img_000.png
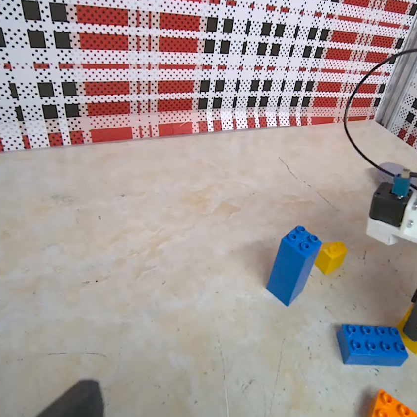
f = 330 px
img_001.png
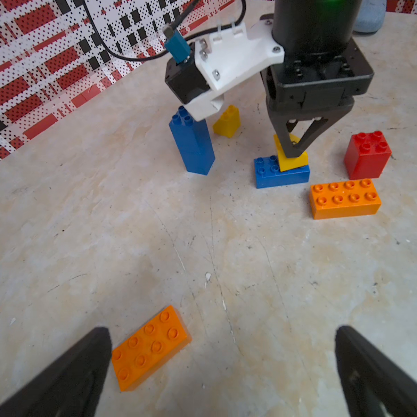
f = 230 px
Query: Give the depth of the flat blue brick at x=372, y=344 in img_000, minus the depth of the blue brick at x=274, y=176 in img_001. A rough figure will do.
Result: 5 centimeters
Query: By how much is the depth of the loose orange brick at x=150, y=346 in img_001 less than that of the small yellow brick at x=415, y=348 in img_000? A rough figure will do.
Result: 15 centimeters
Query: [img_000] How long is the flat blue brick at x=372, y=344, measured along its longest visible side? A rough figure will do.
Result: About 7 centimeters
